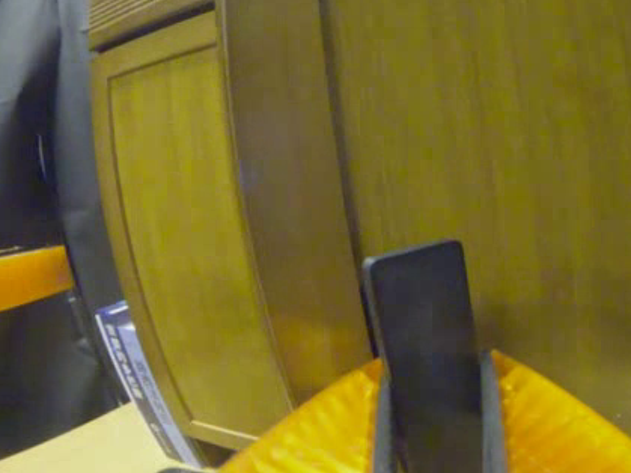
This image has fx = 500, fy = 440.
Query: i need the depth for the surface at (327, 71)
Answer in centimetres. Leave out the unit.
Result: 14.9
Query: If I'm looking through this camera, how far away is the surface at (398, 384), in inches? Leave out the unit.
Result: 5.3
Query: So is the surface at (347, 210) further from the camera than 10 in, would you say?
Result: No.
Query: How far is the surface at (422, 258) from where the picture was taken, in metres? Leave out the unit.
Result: 0.133
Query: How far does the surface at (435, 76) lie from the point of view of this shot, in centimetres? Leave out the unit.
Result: 15.7
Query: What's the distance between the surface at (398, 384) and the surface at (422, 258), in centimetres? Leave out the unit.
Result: 4.4
